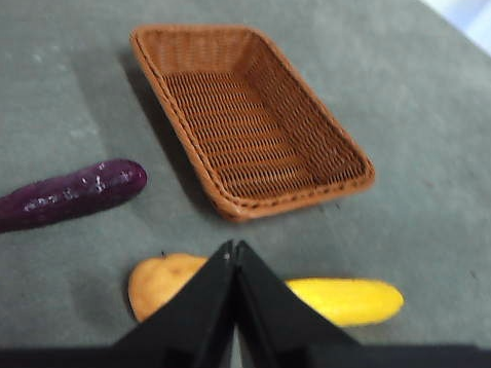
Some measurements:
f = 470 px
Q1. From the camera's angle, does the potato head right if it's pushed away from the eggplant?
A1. yes

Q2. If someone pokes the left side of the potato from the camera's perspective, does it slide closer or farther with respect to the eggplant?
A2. farther

